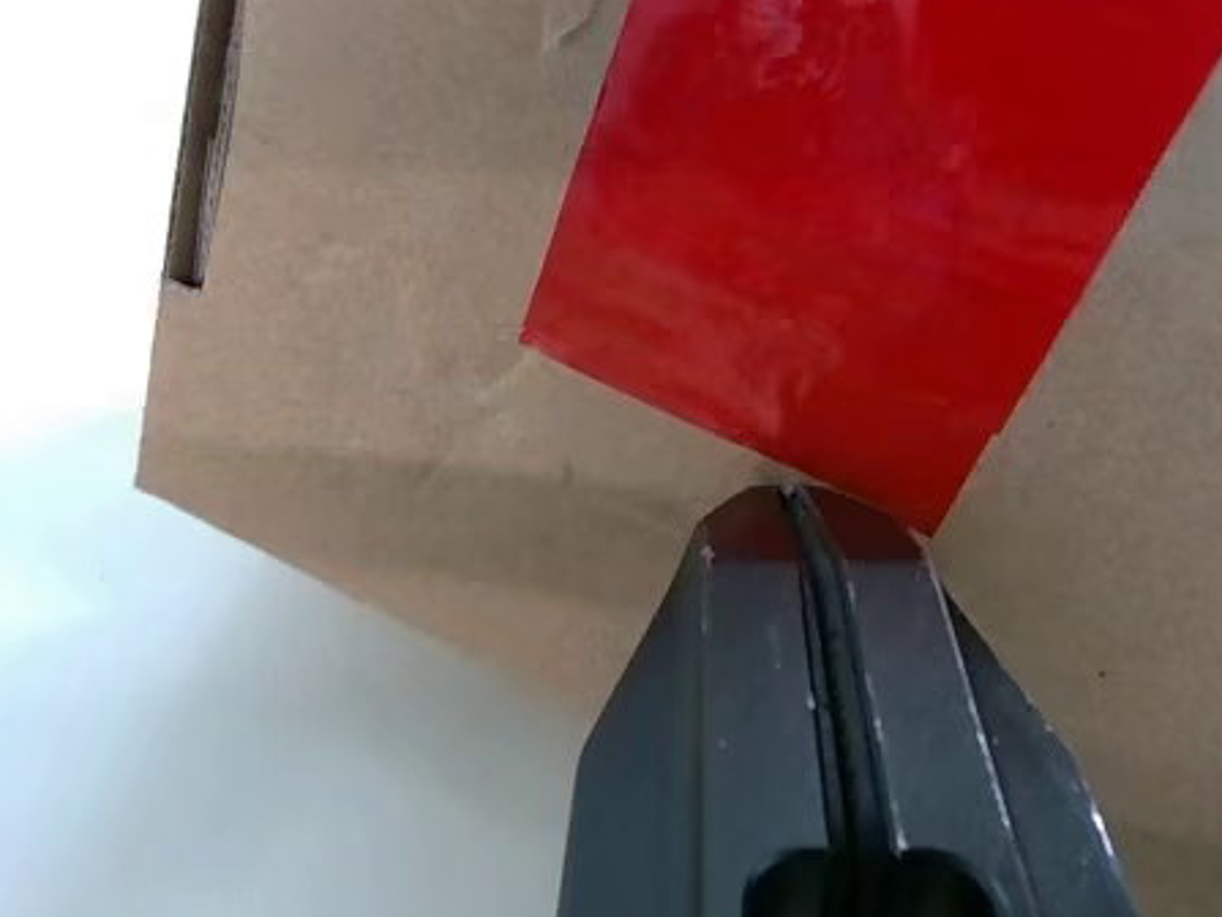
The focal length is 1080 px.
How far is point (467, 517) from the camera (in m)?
0.109
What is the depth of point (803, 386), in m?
0.096
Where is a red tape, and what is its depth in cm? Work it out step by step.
Position in the image: (912, 66)
Edges: (625, 24), (1108, 246)
Size in the image = √((1108 − 625)² + (246 − 24)²) = 532 px
Actual size ≈ 4.4 cm
Depth = focal length × actual size ÷ size in the image = 1080 × 4.4 ÷ 532 = 8.9 cm
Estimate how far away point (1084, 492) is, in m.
0.092
